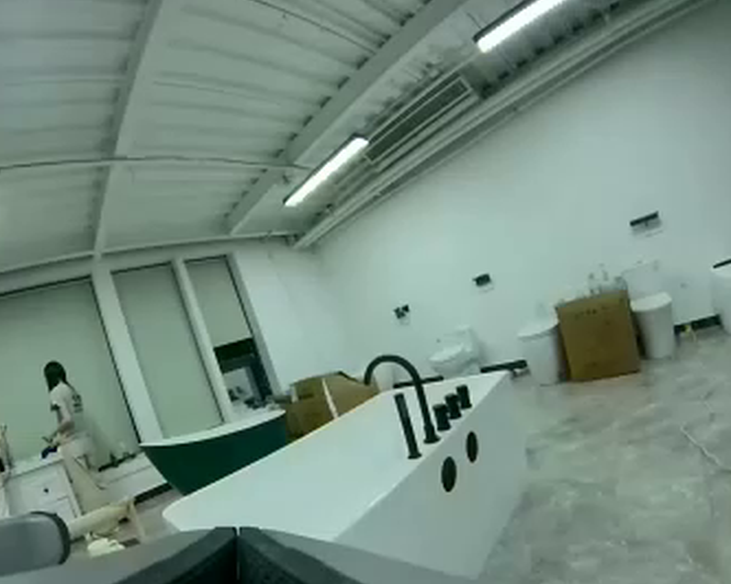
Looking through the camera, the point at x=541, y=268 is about 12 feet away.
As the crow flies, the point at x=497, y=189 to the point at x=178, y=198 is 11 feet.
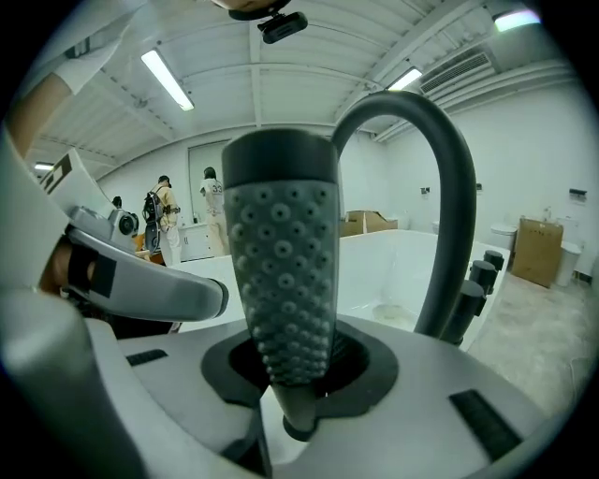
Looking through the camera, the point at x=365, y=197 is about 11 feet away.
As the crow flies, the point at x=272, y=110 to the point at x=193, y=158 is 7 feet.
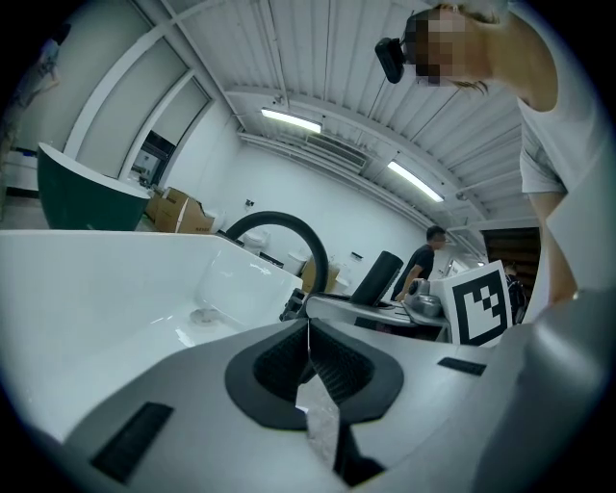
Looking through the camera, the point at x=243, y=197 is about 11 feet away.
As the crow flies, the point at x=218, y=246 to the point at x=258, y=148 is 12 feet.
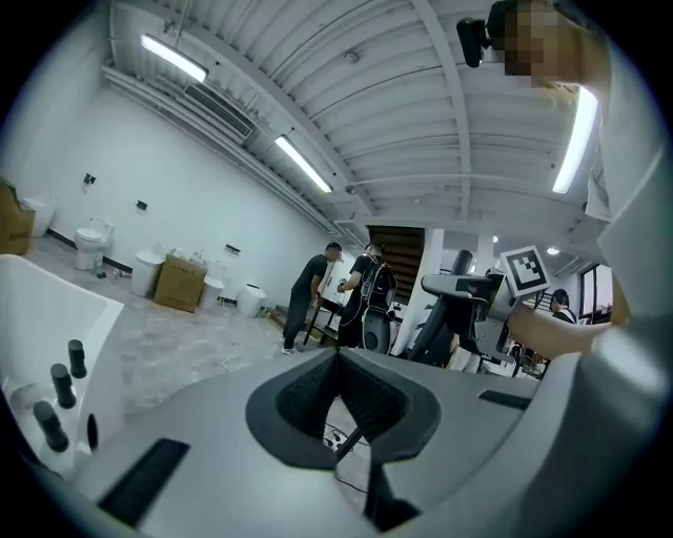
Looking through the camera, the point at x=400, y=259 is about 12 feet away.
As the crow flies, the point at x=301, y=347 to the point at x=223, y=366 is 4 feet.
